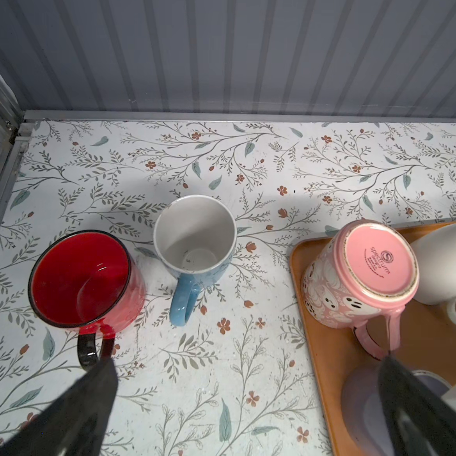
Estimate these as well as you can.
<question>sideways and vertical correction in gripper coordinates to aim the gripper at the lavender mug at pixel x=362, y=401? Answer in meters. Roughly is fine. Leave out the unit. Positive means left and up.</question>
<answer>-0.12, -0.18</answer>
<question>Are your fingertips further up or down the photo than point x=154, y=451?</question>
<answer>up</answer>
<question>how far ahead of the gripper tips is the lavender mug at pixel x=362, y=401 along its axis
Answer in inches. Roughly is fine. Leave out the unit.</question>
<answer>4</answer>
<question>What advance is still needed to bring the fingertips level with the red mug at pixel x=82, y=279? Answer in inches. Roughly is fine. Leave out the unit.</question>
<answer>7</answer>
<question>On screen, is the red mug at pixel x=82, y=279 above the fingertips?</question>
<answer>yes</answer>
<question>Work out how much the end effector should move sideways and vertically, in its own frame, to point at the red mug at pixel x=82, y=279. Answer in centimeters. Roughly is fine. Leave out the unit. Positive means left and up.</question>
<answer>+19, -11</answer>
